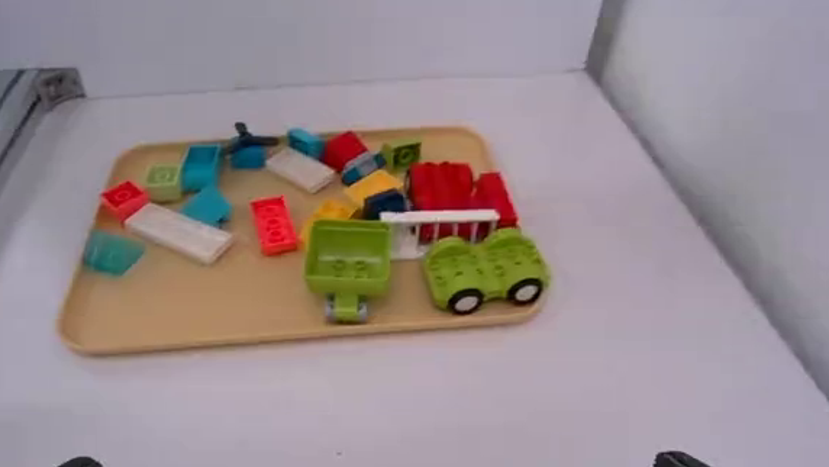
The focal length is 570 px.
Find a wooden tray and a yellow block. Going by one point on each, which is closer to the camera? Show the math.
Wooden tray: pixel (173, 302), depth ≈ 45.7 cm
Yellow block: pixel (381, 182), depth ≈ 52.5 cm
Compare the depths: 45.7 < 52.5
Closer to the camera: wooden tray
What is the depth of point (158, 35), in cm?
64.2
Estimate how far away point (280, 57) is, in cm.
67.6
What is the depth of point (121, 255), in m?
0.477
